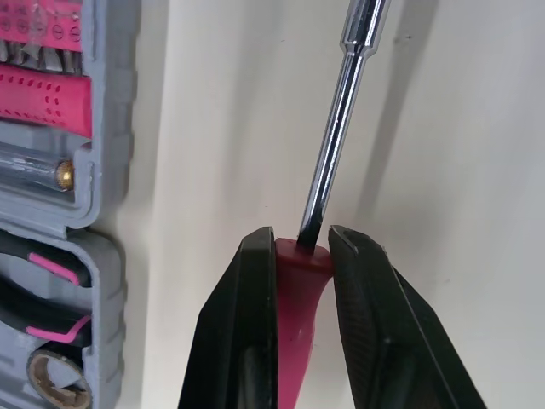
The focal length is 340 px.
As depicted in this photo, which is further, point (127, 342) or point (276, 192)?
point (127, 342)

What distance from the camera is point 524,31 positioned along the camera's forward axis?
0.099 meters

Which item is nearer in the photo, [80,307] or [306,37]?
[306,37]

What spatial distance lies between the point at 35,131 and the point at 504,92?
180 millimetres

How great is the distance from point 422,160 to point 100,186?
120 mm

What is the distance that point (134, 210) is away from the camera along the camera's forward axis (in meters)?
0.147

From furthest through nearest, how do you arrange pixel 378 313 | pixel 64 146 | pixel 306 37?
1. pixel 64 146
2. pixel 306 37
3. pixel 378 313

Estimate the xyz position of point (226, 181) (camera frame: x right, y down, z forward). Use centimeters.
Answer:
(-1.8, -0.9, 13.4)

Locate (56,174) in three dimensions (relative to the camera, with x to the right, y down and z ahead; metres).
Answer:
(-0.092, -0.013, 0.141)

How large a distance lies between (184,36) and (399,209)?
101mm

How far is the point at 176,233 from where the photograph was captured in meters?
0.145

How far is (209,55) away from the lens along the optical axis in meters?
0.123

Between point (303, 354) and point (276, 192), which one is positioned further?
point (276, 192)

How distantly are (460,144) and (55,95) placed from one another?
0.483 feet

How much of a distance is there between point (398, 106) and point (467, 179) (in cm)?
3.4

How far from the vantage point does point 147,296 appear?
0.158 meters

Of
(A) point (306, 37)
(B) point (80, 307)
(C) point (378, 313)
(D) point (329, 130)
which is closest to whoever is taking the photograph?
(C) point (378, 313)

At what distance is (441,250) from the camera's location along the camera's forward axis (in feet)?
0.393

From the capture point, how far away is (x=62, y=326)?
0.515 ft

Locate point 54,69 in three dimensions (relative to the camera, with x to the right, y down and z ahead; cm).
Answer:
(-8.6, -5.4, 13.1)

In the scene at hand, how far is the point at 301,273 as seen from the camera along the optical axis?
8.7 centimetres

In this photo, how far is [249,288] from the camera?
6.8cm
